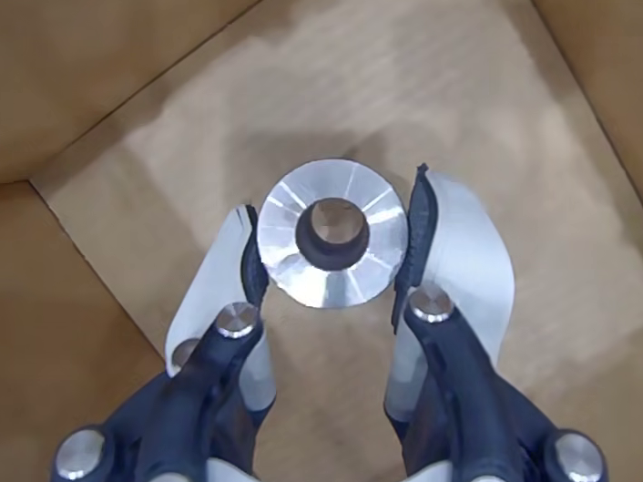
- Let me know whether the shiny metal disc at (x=332, y=224) exceeds 20 mm in width. Answer in JSON.
- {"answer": true}
- What's the depth to the shiny metal disc at (x=332, y=224) in mm? Answer in JSON.
- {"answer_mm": 122}
